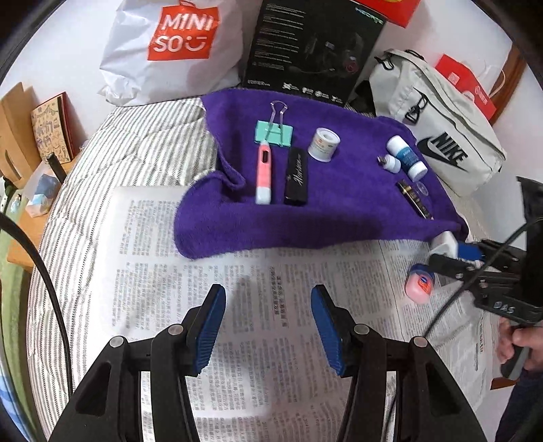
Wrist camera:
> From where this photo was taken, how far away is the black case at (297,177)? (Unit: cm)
19.6 centimetres.
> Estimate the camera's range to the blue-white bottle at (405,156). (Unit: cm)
26.0 centimetres.
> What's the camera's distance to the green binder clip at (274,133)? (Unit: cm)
22.2 centimetres.
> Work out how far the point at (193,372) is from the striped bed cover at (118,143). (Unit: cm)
27.2 centimetres.
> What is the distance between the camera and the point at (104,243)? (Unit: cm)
13.7 centimetres.
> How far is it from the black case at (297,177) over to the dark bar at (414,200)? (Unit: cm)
17.7 centimetres.
